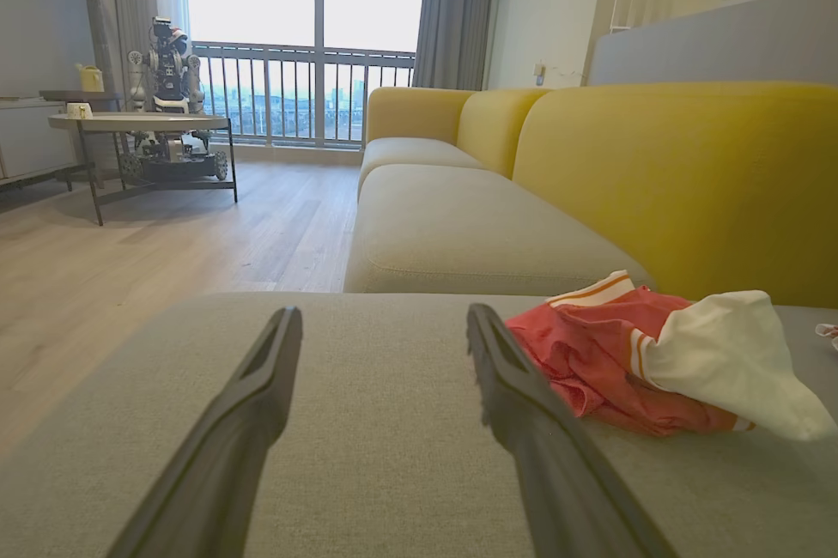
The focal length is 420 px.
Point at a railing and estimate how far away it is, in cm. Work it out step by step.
Position in the image: (280, 116)
Opposite edges: (299, 144), (303, 46)
Size in the image = √((303 - 299)² + (144 - 46)²) = 98 px
True size ≈ 84.2 cm
Depth = focal length × true size / size in the image = 420 × 84.2 / 98 = 360.9 cm
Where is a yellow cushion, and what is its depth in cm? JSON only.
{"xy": [497, 107], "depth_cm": 192.8}
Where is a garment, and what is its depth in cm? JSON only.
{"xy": [658, 363], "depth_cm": 27.9}
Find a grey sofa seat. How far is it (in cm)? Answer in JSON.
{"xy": [459, 234], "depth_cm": 81.7}
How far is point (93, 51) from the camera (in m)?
2.93
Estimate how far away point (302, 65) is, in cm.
374.3
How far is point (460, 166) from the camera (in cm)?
174.1
